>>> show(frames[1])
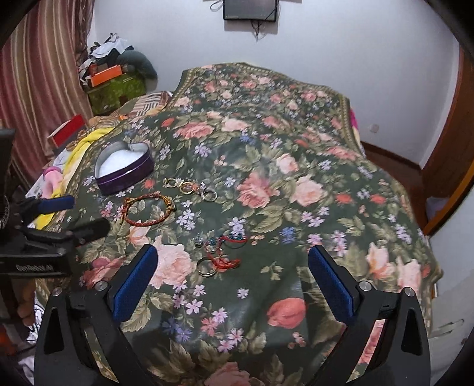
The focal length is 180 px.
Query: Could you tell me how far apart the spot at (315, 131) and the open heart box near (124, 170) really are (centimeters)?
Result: About 57.6 cm
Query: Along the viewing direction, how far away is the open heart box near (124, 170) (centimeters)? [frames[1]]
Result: About 22.6 cm
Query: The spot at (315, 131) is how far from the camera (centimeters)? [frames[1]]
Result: About 55.2 cm
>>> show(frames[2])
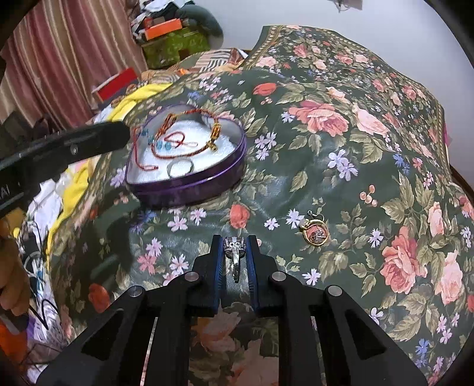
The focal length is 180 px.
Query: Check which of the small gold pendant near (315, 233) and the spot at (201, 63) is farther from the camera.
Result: The spot at (201, 63)
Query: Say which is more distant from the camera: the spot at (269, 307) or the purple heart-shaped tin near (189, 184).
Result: The purple heart-shaped tin near (189, 184)
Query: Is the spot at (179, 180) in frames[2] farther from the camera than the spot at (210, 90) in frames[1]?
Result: No
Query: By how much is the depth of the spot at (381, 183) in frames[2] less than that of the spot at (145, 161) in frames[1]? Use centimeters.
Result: 13.2 cm
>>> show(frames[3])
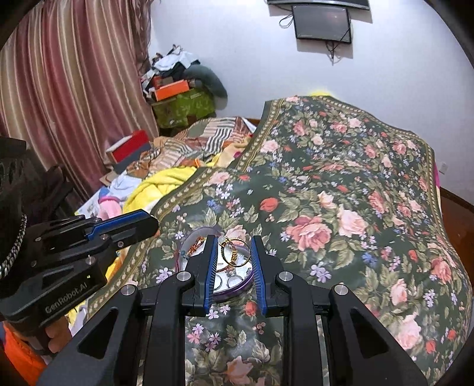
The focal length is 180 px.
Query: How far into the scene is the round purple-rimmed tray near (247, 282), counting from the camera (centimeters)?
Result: About 19.6 cm
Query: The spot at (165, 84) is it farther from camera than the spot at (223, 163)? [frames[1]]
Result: Yes
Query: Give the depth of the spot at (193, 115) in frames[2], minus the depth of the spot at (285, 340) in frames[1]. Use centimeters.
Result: 6.7 cm
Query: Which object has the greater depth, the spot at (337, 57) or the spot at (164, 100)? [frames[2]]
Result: The spot at (337, 57)
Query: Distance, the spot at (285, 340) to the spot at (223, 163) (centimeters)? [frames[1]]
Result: About 23.0 cm
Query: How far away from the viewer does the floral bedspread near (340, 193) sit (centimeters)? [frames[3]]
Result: About 28.9 cm
